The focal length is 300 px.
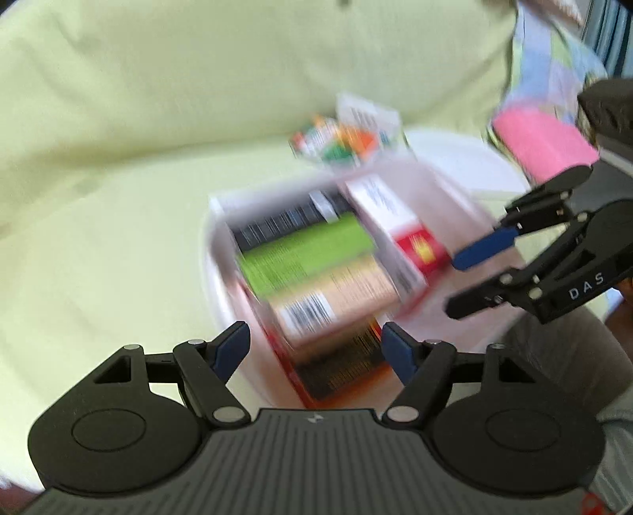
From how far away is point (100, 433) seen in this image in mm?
43

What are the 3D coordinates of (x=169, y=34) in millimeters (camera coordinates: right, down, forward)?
(-235, -354, 317)

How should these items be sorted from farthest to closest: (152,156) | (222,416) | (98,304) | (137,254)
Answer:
(152,156), (137,254), (98,304), (222,416)

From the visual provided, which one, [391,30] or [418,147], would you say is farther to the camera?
[418,147]

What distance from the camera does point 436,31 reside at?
420mm

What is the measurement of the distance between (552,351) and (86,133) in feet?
2.71

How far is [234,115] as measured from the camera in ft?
1.53

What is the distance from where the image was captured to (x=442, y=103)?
22.51 inches

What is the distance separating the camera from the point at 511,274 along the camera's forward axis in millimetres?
155

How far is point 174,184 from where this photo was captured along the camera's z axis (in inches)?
19.77

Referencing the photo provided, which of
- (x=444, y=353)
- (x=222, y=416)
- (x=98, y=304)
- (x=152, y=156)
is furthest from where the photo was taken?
(x=152, y=156)

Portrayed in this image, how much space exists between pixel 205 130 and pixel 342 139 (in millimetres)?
251

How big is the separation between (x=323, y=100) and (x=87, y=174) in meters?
0.48

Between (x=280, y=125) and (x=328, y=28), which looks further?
(x=280, y=125)

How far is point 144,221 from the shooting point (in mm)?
446

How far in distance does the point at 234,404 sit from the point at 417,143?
1.901 feet

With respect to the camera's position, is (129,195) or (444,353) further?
(129,195)

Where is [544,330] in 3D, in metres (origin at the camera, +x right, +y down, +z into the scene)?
(0.312, 0.096, 0.317)

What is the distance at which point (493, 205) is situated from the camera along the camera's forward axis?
42.4cm

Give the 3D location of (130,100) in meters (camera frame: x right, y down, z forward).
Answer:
(-0.325, -0.275, 0.376)

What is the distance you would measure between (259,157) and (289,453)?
54.7 cm

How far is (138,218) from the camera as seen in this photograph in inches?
17.82

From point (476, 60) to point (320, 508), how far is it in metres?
0.76
